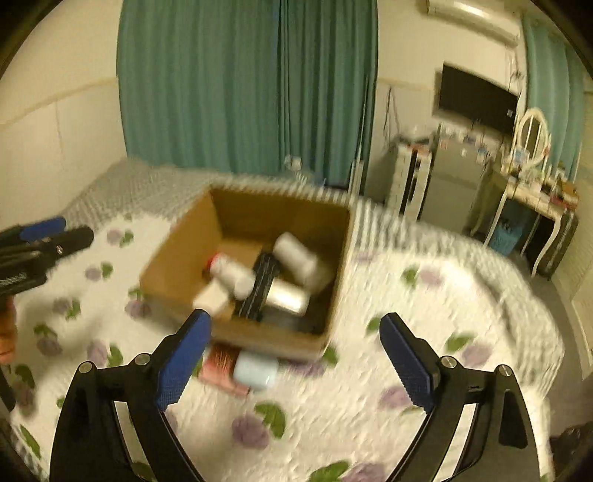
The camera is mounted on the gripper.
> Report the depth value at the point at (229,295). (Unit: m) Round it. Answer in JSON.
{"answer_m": 0.30}
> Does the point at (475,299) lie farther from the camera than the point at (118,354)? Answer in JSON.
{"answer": true}
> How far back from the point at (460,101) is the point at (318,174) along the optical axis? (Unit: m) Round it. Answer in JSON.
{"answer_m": 1.07}
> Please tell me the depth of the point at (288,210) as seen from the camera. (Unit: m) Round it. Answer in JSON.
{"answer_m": 0.32}
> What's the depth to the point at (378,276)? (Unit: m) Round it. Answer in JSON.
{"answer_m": 0.34}
